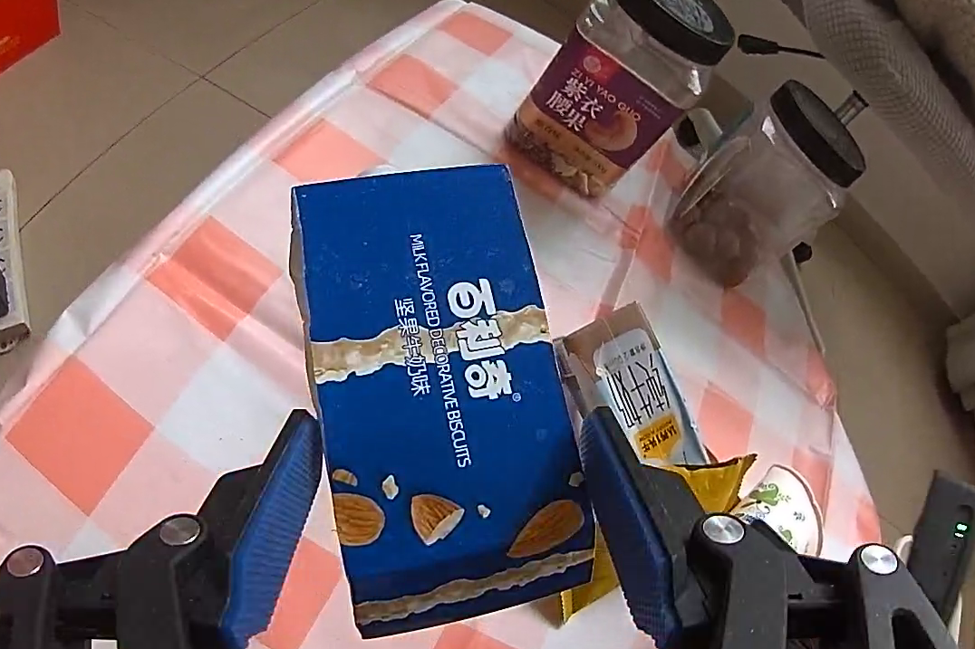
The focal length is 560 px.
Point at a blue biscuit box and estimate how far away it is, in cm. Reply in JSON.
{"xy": [460, 504], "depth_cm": 10.8}
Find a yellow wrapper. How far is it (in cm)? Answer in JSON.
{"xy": [712, 483], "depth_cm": 26.3}
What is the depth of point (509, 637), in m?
0.24
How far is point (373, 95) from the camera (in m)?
0.40
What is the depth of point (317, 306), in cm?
11.7
